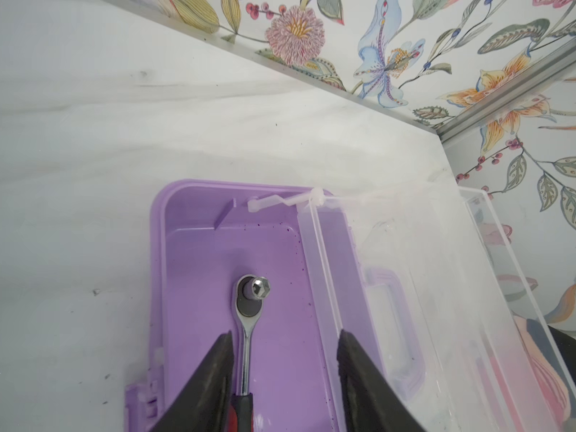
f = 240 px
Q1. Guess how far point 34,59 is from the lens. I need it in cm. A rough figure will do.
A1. 20 cm

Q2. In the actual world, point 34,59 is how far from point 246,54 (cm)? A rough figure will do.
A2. 24 cm

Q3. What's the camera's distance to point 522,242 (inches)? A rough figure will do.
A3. 20 in

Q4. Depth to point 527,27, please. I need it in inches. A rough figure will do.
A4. 16 in

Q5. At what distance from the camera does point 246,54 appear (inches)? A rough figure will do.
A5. 14 in

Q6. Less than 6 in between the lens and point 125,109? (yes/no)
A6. no

